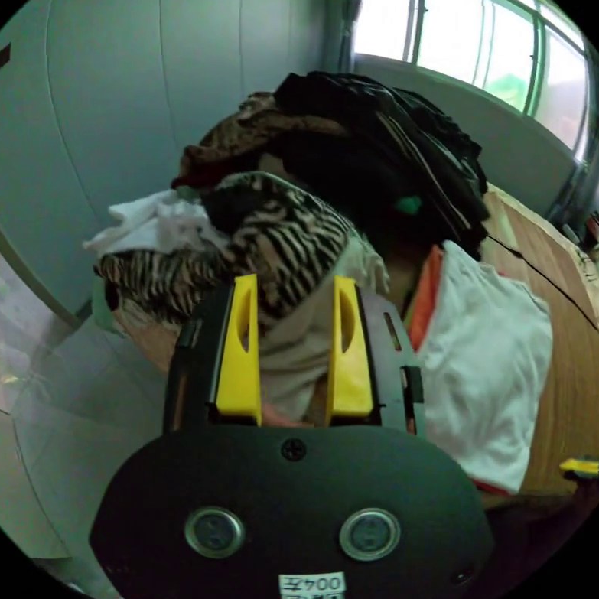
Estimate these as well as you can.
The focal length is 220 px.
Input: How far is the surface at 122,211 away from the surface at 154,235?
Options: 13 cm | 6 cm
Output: 13 cm
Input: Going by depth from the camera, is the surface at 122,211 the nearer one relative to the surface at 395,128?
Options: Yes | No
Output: Yes
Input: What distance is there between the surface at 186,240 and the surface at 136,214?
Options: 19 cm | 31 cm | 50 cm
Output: 19 cm
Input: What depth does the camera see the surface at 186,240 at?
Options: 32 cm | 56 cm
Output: 32 cm
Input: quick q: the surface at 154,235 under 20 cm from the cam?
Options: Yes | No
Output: No
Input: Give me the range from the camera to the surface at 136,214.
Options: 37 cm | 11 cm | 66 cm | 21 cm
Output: 37 cm
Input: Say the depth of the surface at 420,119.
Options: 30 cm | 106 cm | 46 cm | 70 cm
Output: 46 cm
